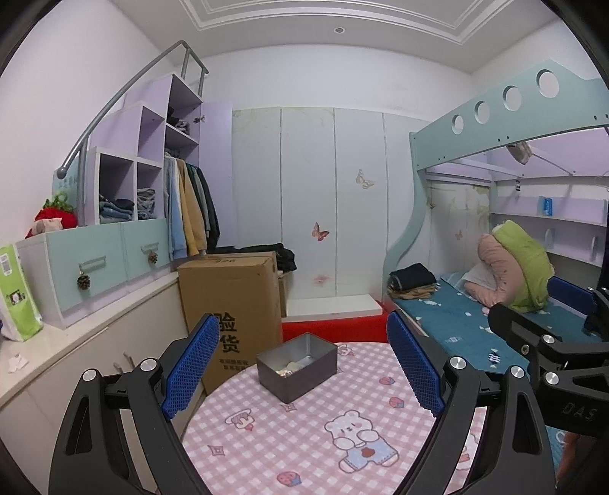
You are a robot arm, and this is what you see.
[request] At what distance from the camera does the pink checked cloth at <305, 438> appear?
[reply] 28.7 centimeters
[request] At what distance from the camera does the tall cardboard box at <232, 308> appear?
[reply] 102.9 centimeters
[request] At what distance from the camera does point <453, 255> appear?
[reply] 174.6 centimeters
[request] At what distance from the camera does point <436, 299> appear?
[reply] 143.2 centimeters
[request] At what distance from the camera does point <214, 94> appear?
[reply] 149.9 centimeters
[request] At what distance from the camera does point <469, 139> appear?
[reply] 90.1 centimeters
